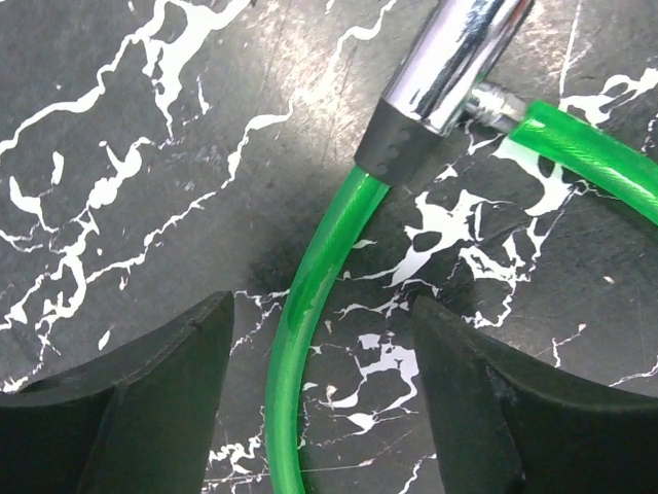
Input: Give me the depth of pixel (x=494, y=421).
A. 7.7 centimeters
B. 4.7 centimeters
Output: A
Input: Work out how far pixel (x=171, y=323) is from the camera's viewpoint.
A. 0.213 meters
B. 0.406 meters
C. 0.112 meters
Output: C
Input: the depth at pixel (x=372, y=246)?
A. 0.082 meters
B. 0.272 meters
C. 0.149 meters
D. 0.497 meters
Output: C
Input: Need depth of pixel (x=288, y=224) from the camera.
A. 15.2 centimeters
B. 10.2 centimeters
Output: A
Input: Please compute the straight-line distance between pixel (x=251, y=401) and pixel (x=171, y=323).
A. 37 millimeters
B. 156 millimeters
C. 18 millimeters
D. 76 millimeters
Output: D
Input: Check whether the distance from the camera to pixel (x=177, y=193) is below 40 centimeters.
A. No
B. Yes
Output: B
